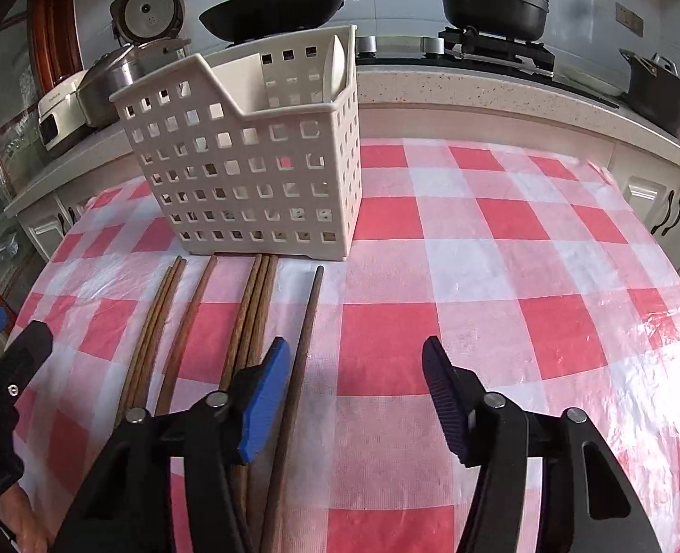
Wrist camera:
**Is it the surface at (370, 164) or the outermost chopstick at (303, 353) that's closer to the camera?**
the outermost chopstick at (303, 353)

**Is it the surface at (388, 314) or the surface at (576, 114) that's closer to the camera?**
the surface at (388, 314)

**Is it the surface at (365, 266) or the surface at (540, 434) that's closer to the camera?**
the surface at (540, 434)

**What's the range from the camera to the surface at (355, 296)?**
18.2 cm

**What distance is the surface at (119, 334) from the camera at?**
17.8 cm

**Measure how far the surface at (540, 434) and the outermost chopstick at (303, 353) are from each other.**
12.4 cm

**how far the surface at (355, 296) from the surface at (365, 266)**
2.5 cm

